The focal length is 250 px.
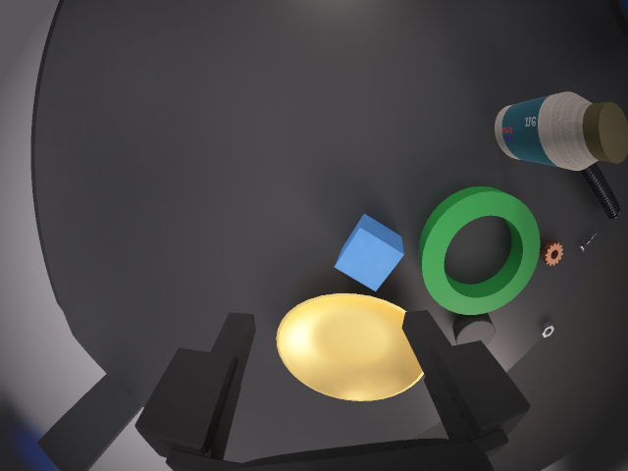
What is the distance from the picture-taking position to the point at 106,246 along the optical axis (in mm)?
355

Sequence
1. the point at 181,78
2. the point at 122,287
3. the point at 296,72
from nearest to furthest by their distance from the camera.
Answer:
the point at 296,72 → the point at 181,78 → the point at 122,287

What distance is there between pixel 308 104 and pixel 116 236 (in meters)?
0.370

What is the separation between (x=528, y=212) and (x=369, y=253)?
0.460ft

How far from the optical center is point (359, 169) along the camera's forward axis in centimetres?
20.6

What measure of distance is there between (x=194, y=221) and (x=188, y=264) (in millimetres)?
64

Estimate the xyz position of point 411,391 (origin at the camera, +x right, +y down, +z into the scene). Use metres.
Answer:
(0.130, 0.208, 0.278)

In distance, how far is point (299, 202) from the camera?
0.756ft

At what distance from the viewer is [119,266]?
1.180ft

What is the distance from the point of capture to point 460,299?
19.5 cm

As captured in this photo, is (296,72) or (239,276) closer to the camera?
(296,72)

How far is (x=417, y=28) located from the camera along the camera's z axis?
14.9cm

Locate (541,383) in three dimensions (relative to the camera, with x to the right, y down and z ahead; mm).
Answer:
(1603, 1042, 1056)

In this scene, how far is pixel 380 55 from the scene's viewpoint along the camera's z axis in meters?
0.167

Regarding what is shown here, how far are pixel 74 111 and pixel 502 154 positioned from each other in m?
0.640

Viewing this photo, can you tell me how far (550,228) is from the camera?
169 mm

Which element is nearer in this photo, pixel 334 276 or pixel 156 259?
pixel 334 276

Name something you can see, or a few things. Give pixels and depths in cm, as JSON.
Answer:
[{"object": "cylinder", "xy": [473, 329], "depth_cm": 20.2}, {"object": "nut", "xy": [547, 329], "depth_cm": 19.1}, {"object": "gear", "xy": [554, 254], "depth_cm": 17.1}, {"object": "bowl", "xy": [348, 347], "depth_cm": 27.0}, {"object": "bottle", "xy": [562, 131], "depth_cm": 8.0}, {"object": "bolt", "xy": [582, 247], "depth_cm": 15.6}]
